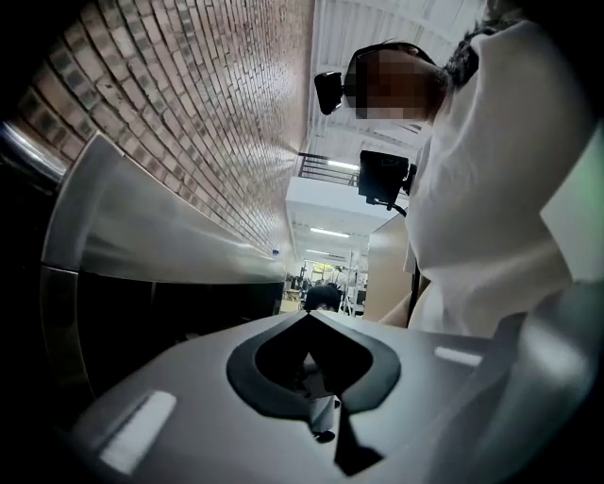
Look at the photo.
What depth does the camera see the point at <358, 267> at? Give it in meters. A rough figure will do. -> 3.2
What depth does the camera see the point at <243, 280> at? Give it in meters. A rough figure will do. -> 0.3
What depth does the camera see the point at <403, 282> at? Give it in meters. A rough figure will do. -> 1.0
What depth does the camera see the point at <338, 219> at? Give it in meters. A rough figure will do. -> 3.3
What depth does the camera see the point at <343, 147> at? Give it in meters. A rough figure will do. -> 4.3
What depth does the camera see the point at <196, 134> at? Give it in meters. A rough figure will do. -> 0.5
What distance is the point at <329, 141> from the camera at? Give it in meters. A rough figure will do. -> 4.2
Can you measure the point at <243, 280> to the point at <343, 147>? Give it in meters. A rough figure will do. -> 5.5
